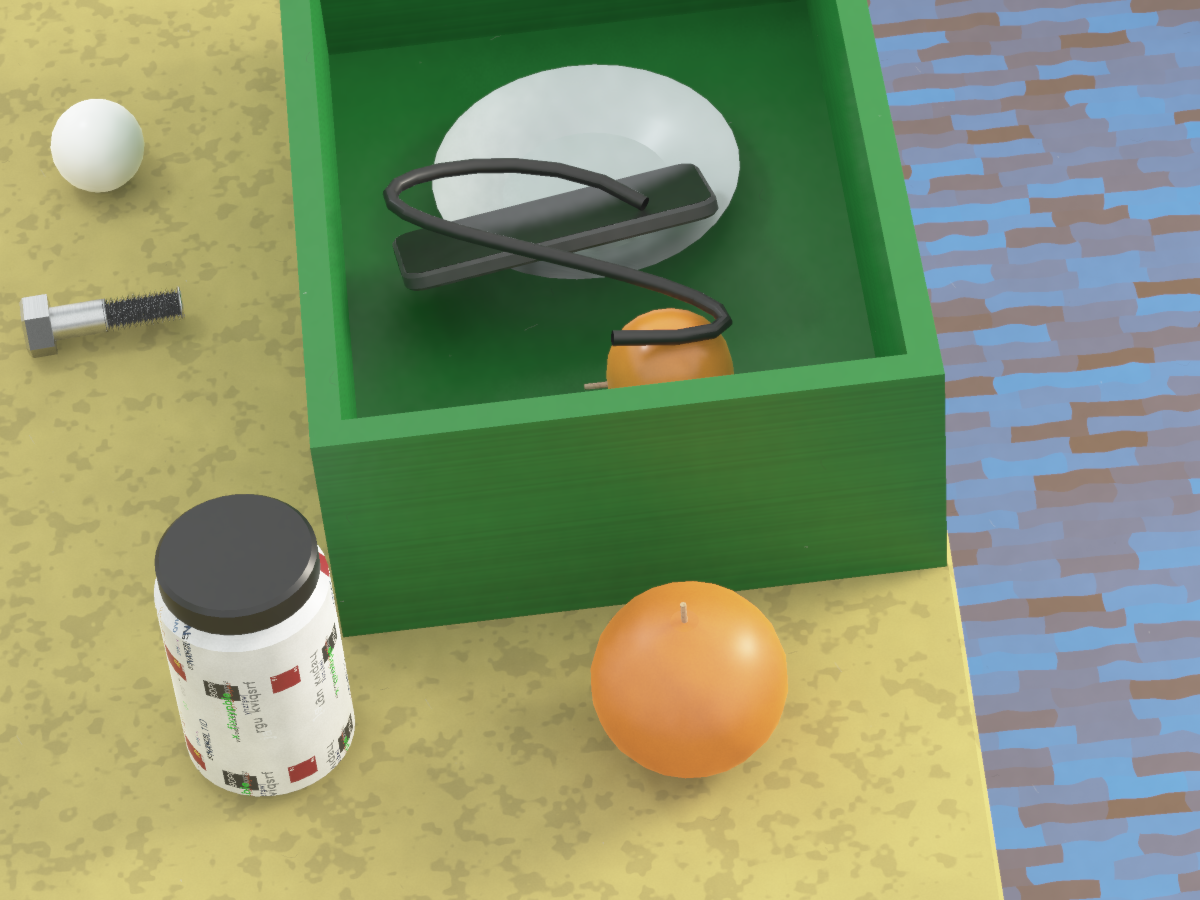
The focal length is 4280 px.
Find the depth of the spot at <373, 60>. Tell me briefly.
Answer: Looking through the camera, the spot at <373, 60> is about 2.07 metres away.
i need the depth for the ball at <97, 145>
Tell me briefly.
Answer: From the viewpoint of this photo, the ball at <97, 145> is 1.99 metres away.
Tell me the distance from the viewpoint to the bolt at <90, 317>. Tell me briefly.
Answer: The distance between the lens and the bolt at <90, 317> is 1.94 metres.
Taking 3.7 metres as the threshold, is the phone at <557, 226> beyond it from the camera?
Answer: no
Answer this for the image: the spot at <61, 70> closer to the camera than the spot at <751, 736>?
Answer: no
